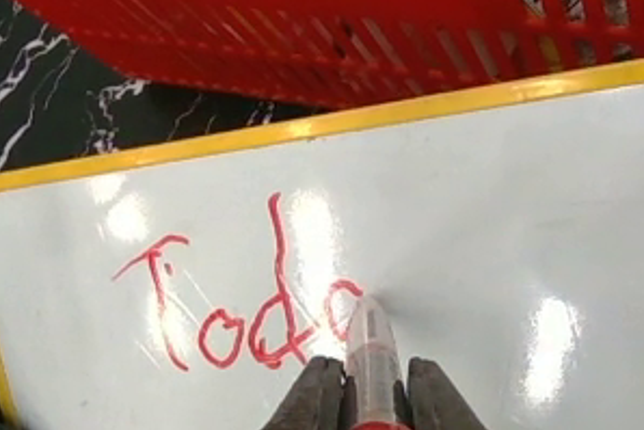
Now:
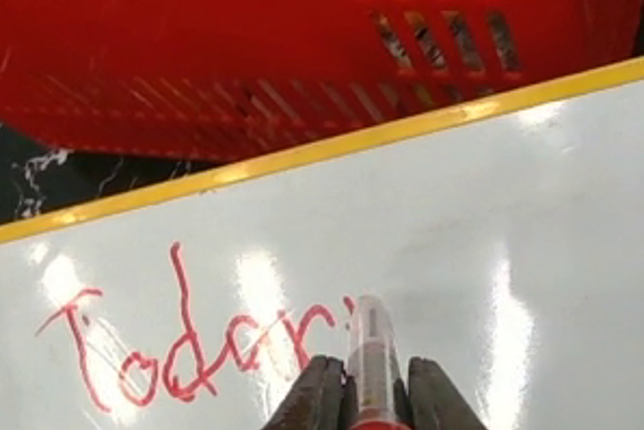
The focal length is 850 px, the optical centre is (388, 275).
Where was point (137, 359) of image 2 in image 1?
[221, 317]
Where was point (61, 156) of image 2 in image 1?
[137, 87]
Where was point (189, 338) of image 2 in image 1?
[281, 299]
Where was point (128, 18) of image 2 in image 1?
out of view
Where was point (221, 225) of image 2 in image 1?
[329, 178]
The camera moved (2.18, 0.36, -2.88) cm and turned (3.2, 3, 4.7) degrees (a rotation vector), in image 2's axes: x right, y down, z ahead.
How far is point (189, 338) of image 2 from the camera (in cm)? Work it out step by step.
In image 1: (281, 299)
Lens distortion: small
With the camera's turn undone = (281, 299) rotated by (-3.2, -3, -4.7) degrees = (239, 358)
Shift in x = 239 − 189 = 50 px
Pixels from centre = 239 − 388 = -149 px
Depth = (focal length × move right − pixels from centre × move ahead) / shift = (850 × 2.18 − (-149) × (-2.88)) / 50 = (1853 − 429.12) / 50 = 1423.88 / 50 = 28.5 cm
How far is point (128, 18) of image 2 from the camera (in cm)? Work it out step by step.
In image 1: out of view, so can't triangulate
Depth ≈ 35.5 cm
